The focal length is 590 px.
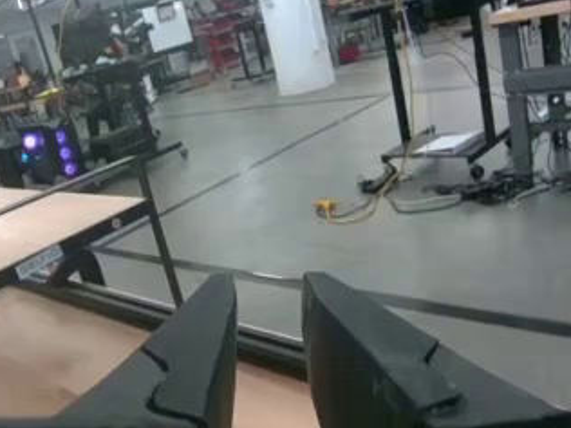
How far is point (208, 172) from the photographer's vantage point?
4372 mm

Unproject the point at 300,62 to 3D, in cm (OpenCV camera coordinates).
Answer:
(12.6, -138.2, 535.6)

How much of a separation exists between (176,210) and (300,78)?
7.030 feet

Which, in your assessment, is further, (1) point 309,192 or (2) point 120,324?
(1) point 309,192

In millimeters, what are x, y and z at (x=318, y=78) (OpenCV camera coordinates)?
(290, -1241, 5409)

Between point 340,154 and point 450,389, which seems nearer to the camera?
point 450,389

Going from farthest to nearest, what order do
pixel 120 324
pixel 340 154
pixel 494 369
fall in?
pixel 340 154, pixel 494 369, pixel 120 324

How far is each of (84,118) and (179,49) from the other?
3.886 ft

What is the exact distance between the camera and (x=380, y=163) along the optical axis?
3902mm

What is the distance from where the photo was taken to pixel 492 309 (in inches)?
82.57

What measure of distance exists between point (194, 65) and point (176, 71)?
18.8 centimetres

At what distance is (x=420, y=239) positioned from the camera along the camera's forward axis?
2.751m

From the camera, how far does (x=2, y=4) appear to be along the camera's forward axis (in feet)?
15.109

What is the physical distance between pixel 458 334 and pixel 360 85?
12.728 feet

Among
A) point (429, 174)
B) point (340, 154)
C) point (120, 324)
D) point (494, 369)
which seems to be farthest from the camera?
point (340, 154)

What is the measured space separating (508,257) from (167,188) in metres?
2.485

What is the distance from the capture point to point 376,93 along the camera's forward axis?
532.9cm

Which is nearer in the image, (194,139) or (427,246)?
(427,246)

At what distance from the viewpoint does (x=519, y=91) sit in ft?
9.338

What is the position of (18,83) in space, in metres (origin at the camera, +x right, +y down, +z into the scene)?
(-2.236, -1.091, 4.654)

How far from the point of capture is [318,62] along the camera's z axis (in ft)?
17.560

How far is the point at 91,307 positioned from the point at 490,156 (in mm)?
3185

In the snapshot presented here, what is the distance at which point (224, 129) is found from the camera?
522.0cm
